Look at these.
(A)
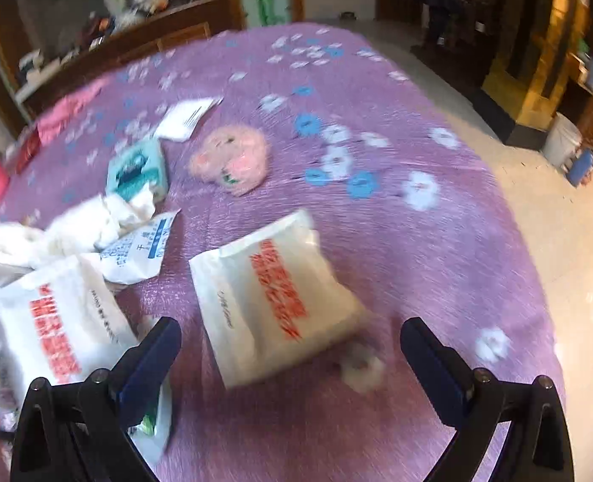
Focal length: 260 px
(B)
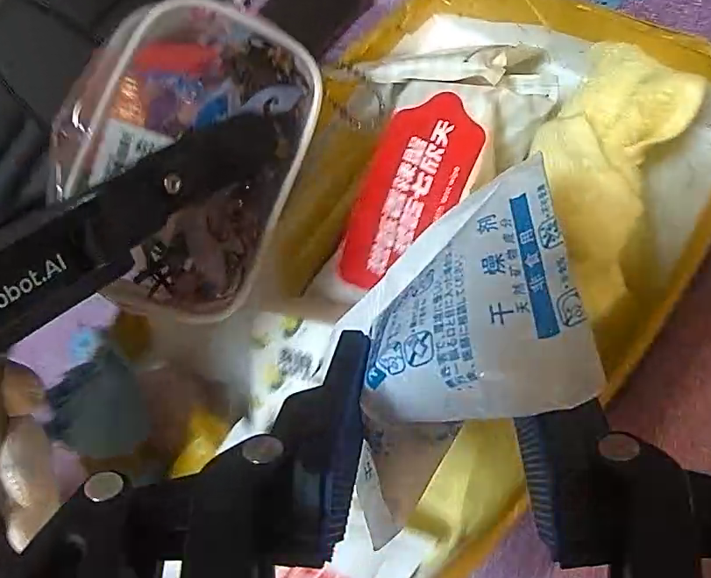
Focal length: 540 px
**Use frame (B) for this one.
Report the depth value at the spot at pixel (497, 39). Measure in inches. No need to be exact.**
9 in

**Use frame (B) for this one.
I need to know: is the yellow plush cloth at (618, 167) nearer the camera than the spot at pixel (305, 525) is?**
No

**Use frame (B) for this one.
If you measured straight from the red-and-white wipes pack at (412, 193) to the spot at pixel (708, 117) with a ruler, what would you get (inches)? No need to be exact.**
4 in

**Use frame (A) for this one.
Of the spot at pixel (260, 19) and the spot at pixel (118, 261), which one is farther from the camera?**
The spot at pixel (260, 19)

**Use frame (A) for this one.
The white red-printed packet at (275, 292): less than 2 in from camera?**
No

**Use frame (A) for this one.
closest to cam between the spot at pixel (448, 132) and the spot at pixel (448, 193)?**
The spot at pixel (448, 193)

